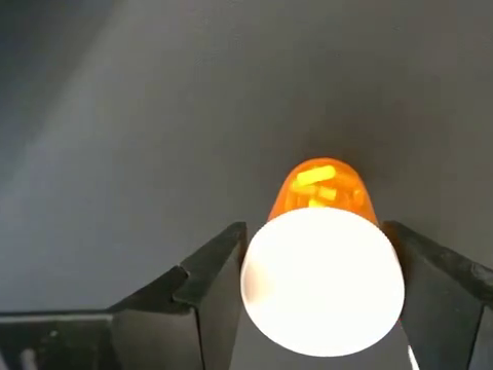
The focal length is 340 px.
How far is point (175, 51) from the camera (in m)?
0.148
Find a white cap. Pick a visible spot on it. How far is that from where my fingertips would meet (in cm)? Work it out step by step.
Where the fingertips would meet: at (323, 240), depth ≈ 10.9 cm
White cap: at (324, 283), depth ≈ 8.7 cm
Ahead = object depth − fingertip depth = 8.7 − 10.9 = -2.2 cm
Right of the fingertips ≈ -0.2 cm
Down from the fingertips ≈ 0.7 cm
Straight-line distance = √(ahead² + right² + down²) = √((-2.2)² + (-0.2)² + 0.7²) = 2.3 cm
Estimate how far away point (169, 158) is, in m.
0.167
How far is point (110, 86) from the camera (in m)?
0.157
